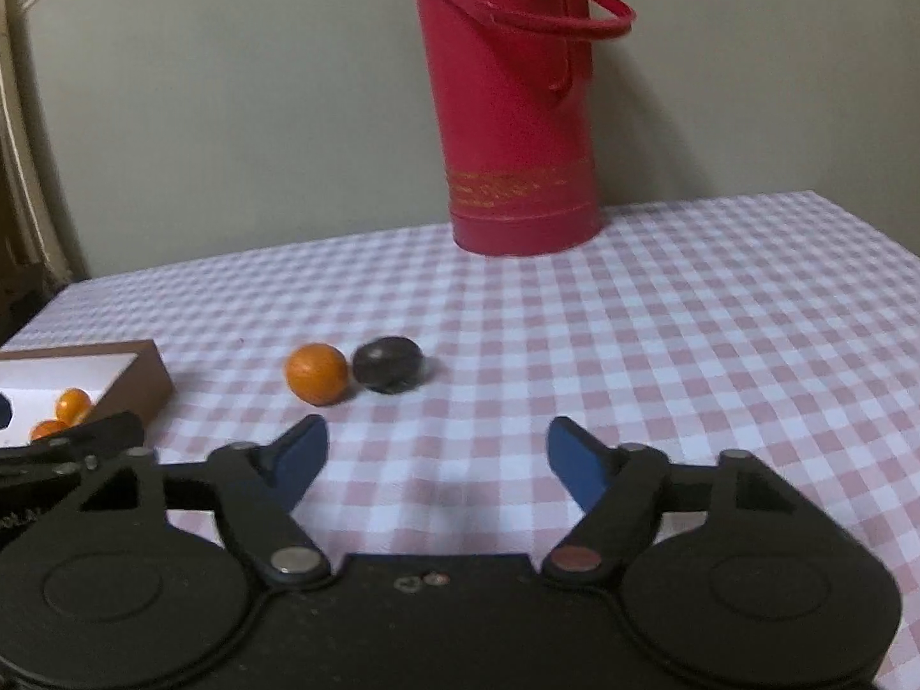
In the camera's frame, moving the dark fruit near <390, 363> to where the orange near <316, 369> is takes 4.4 cm to the left, 0.4 cm down and 0.5 cm forward.
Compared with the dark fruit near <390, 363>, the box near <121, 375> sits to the left in the photo.
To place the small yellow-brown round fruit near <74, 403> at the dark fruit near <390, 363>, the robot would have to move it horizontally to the right in the image.
